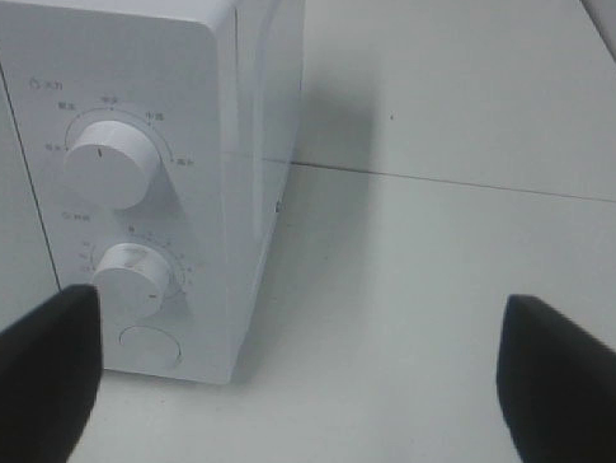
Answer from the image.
From where the picture was taken, the round button near (113, 160) is about 26.4 centimeters away.
The side of the gripper that the round button near (113, 160) is on is the left.
